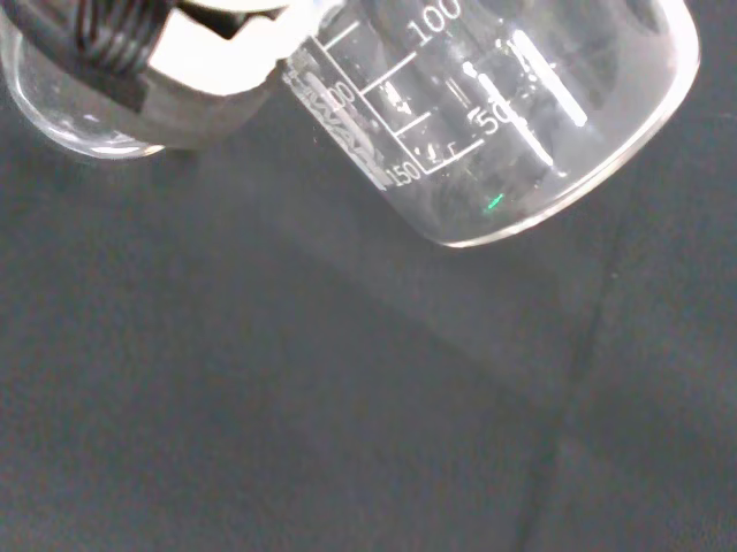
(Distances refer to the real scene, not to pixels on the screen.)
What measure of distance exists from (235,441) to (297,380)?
32 mm

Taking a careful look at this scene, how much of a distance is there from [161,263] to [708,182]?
0.295 metres

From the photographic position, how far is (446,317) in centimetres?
29.9

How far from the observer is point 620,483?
1.063 feet

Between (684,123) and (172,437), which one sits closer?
(172,437)

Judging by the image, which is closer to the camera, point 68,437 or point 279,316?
point 68,437

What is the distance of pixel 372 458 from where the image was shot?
27.3cm

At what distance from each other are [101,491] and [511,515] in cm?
16.3

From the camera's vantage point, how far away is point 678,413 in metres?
0.347

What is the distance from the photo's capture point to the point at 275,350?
264 millimetres

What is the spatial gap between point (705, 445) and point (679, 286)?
0.262 feet

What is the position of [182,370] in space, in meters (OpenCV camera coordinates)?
(-0.066, 0.033, 0.248)

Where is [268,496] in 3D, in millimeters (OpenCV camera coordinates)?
(-37, 79, 254)

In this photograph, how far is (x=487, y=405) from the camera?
30.1cm

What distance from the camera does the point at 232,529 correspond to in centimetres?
24.6

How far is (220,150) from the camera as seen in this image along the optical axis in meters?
0.267

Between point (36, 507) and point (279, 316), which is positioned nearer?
point (36, 507)

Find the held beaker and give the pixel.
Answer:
(507,104)
